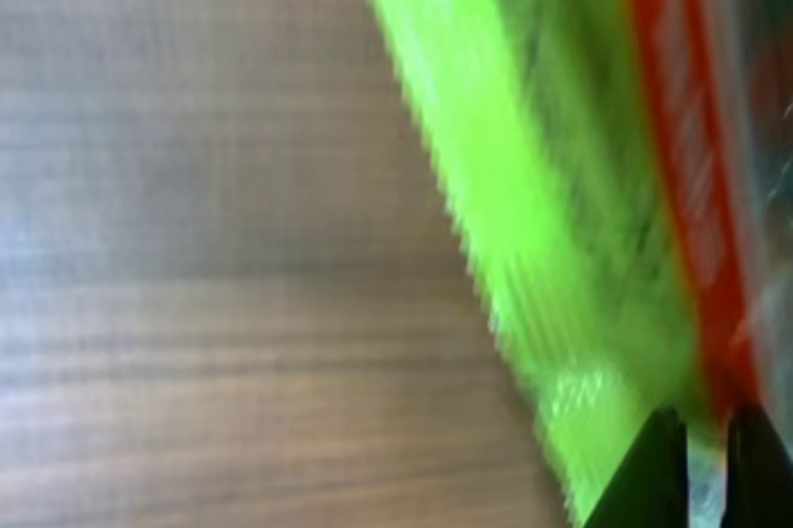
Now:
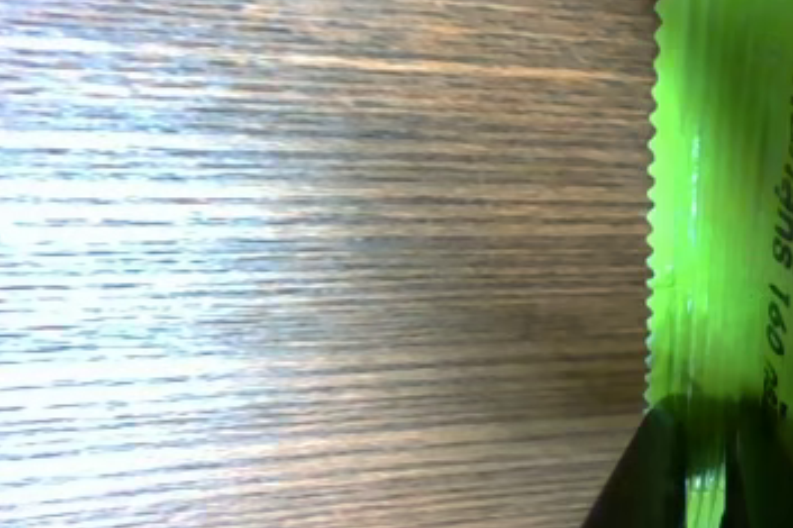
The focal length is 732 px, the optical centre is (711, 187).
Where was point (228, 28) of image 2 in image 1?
out of view
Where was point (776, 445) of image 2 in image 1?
on the gripper
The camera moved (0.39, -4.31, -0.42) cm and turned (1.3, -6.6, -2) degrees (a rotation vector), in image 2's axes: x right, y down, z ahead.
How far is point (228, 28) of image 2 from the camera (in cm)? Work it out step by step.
In image 1: out of view, so can't triangulate
Estimated depth ~ 6.5 cm
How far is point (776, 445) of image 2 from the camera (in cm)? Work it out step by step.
In image 1: it moves with the camera, so can't triangulate
Estimated depth ~ 8.0 cm
